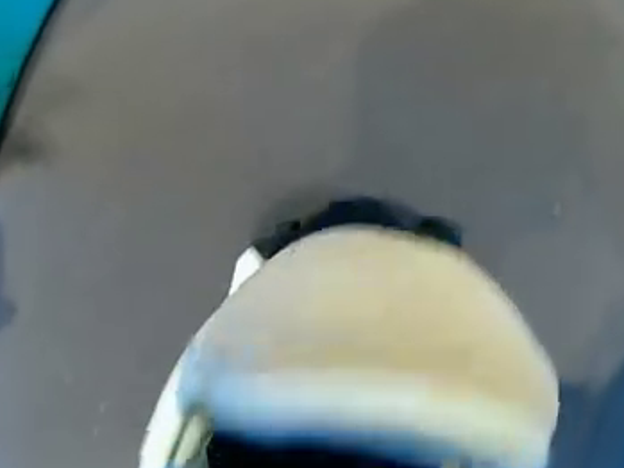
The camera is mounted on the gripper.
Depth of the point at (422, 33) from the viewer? The distance from the camera to the point at (422, 33) is 160 mm.
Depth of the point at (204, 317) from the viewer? The distance from the camera to the point at (204, 317) is 149 mm.
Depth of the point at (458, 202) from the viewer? The distance from the camera to the point at (458, 202) is 150 mm.
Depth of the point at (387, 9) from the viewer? The distance from the camera to the point at (387, 9) is 162 mm.
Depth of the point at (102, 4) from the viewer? The distance from the camera to the point at (102, 4) is 172 mm.
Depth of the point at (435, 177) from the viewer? The distance from the camera to the point at (435, 177) is 151 mm.
